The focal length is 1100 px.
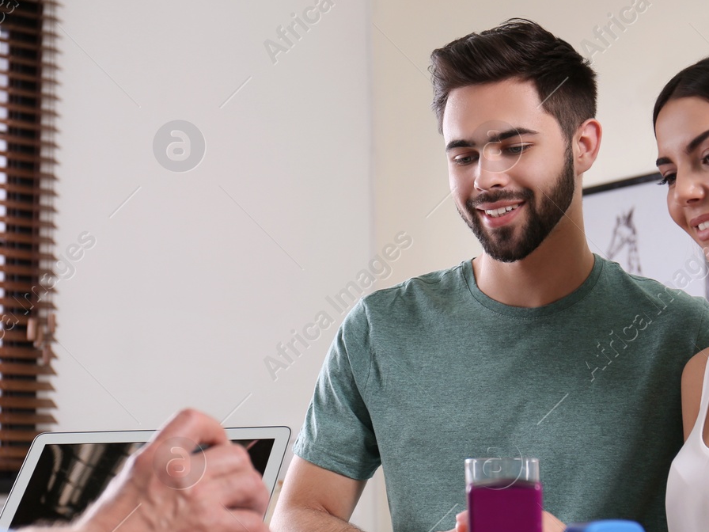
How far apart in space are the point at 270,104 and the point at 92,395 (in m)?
1.20

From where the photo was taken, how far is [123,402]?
11.0ft

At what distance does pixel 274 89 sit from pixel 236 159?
0.31m

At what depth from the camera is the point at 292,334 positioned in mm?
3751

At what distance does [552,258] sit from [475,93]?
31 cm

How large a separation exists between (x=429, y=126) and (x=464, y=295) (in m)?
2.06

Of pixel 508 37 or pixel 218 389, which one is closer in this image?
pixel 508 37

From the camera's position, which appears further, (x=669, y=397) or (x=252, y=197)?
(x=252, y=197)

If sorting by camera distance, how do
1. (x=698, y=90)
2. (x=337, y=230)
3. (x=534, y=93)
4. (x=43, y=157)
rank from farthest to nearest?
(x=337, y=230) → (x=43, y=157) → (x=534, y=93) → (x=698, y=90)

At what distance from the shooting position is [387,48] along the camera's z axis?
414 cm

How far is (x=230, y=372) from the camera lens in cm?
360

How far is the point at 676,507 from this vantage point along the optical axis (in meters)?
1.42

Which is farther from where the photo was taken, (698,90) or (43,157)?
(43,157)

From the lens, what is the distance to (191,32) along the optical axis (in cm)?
370

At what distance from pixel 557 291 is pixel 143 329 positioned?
1.92 m

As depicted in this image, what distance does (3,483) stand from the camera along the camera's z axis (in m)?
3.12

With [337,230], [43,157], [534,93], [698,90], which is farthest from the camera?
[337,230]

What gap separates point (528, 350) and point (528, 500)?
3.14 feet

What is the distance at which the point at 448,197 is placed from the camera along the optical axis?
3.76m

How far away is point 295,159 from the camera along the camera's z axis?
3871mm

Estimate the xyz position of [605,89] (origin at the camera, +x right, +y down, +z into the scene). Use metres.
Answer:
(0.74, -0.52, 3.25)

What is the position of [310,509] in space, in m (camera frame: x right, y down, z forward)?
(-0.07, 0.40, 1.77)

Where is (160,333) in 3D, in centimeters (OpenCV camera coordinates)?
(-62, 22, 348)
